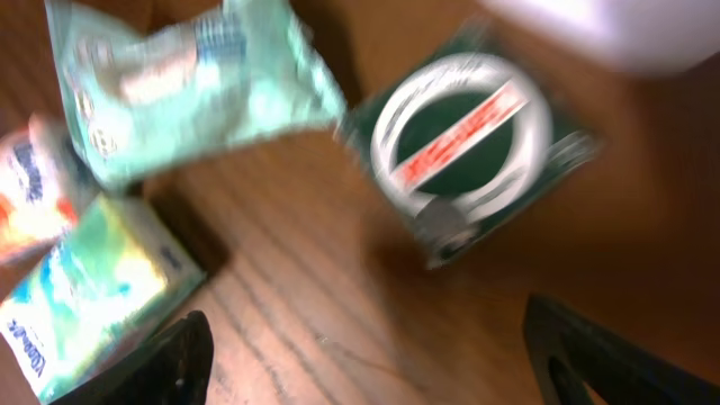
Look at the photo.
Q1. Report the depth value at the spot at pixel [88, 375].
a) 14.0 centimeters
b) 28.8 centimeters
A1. a) 14.0 centimeters

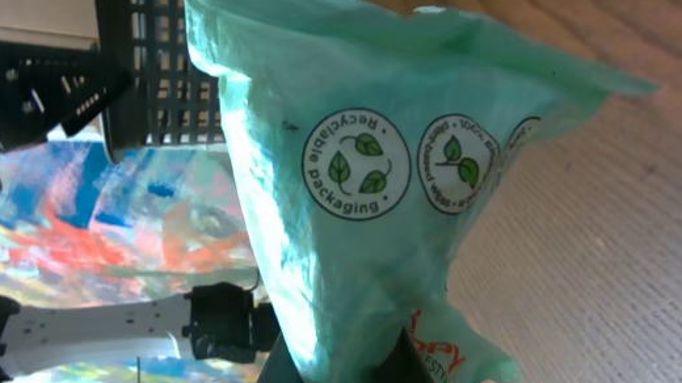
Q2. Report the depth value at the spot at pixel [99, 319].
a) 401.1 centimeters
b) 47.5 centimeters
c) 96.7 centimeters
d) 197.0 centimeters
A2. b) 47.5 centimeters

